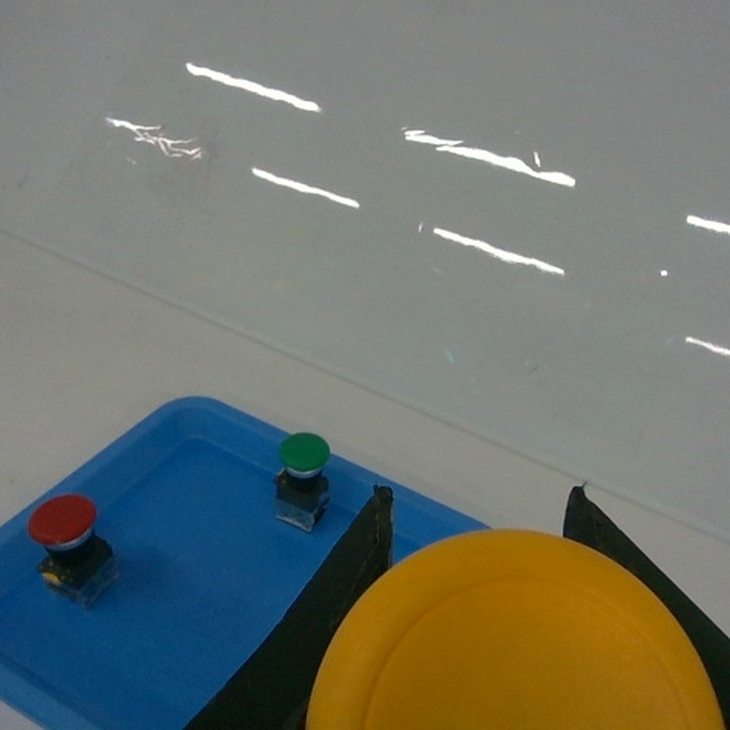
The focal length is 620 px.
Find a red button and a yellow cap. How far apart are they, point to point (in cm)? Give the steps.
Red button: pixel (60, 523), depth ~ 37.5 cm
Yellow cap: pixel (499, 629), depth ~ 6.4 cm
Gap in the image plane ~ 23.7 cm
Depth gap = 37.5 - 6.4 = 31.1 cm
Straight-line distance = sqrt(gap in the image plane**2 + depth gap**2) = sqrt(23.7**2 + 31.1**2) = 39.1 cm
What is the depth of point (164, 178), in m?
0.70
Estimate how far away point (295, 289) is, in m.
0.67
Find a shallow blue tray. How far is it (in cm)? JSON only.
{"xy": [213, 569], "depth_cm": 44.8}
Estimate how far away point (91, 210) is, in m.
0.74
